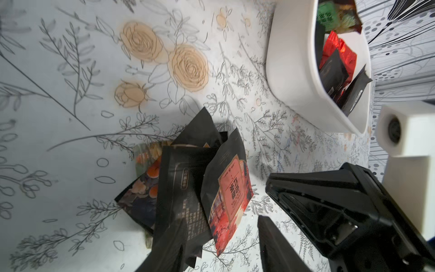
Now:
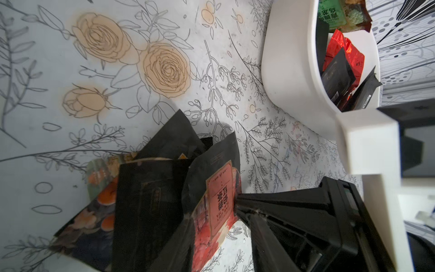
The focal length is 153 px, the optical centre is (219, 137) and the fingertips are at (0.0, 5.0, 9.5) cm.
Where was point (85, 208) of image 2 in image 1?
[138, 178]
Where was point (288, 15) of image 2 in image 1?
[290, 20]
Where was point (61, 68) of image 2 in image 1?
[112, 66]
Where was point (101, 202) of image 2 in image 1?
[149, 175]
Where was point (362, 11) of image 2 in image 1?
[354, 16]
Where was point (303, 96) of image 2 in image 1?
[303, 91]
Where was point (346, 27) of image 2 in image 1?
[341, 29]
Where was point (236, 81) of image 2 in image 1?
[244, 78]
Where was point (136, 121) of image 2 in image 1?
[167, 111]
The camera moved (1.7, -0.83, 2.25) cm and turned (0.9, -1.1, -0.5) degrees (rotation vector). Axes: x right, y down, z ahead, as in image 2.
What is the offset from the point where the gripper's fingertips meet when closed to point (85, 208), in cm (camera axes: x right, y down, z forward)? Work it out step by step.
In image 1: (138, 178)
Lens distortion: small
Without the rotation = (138, 178) rotated by (-0.9, 1.1, 0.5) degrees = (141, 179)
Disparity in x = 141 - 85 = 56 px
Pixels from centre = 141 - 219 = -78 px
Depth = (focal length * move right - pixels from centre * move ahead) / disparity = (153 * 1.7 - (-78) * 2.25) / 56 = (260.1 - (-175.5)) / 56 = 435.6 / 56 = 7.8 cm
Right of the camera: about -6.8 cm
Down from the camera: about 3.4 cm
Offset = (right, down, depth) - fingertips = (-6.8, 3.4, 7.8) - (0.0, 5.0, 9.5) = (-6.8, -1.6, -1.7) cm
Is that point where the fingertips would close? no
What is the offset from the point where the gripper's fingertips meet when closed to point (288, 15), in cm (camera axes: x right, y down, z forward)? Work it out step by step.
In image 1: (290, 20)
Lens distortion: small
Without the rotation = (290, 20) rotated by (-0.9, 1.1, 0.5) degrees = (294, 23)
Disparity in y = 23 - 15 = 8 px, too small to triangulate
Depth: about 14.7 cm
Right of the camera: about 6.7 cm
Down from the camera: about -11.0 cm
Offset = (right, down, depth) - fingertips = (6.7, -11.0, 14.7) - (0.0, 5.0, 9.5) = (6.7, -16.0, 5.2) cm
Is that point where the fingertips would close? no
